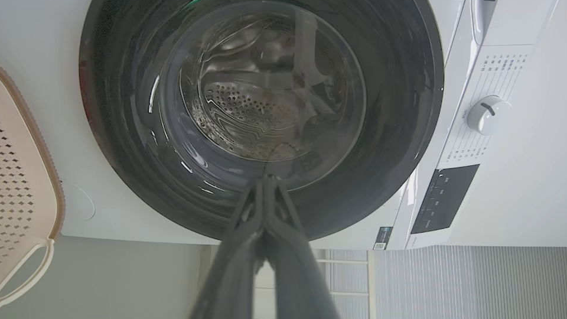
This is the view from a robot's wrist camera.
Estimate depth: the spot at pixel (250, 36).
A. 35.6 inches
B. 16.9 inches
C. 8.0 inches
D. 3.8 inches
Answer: B. 16.9 inches
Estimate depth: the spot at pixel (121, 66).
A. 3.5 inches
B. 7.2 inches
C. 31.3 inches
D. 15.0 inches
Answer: D. 15.0 inches
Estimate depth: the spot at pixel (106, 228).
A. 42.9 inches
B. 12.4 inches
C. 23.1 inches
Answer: C. 23.1 inches
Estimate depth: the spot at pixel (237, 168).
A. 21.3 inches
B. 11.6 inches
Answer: A. 21.3 inches
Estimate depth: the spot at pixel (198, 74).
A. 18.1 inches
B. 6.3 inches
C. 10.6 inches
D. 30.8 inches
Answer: A. 18.1 inches
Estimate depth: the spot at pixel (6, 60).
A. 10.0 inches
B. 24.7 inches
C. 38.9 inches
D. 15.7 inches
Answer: D. 15.7 inches
